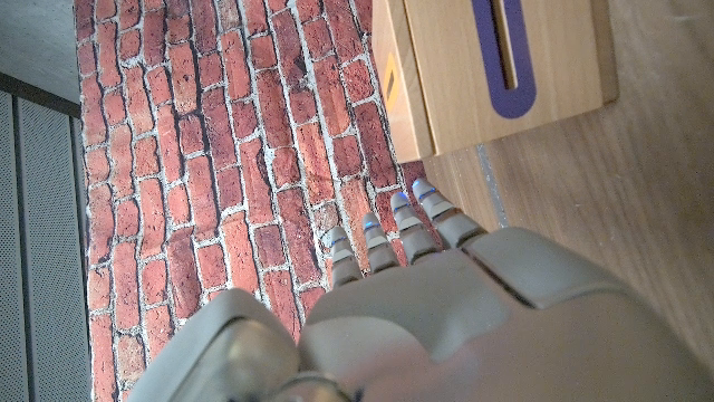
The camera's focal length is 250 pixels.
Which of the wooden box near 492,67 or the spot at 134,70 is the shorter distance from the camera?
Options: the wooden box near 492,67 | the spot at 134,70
the wooden box near 492,67
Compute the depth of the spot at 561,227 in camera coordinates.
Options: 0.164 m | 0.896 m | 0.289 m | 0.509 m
0.164 m
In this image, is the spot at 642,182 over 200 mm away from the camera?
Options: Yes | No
No
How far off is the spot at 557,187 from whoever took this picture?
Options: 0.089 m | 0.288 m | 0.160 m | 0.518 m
0.160 m
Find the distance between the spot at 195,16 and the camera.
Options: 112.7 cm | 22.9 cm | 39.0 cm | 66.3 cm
66.3 cm
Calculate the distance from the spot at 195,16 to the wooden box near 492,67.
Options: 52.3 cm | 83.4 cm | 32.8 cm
83.4 cm
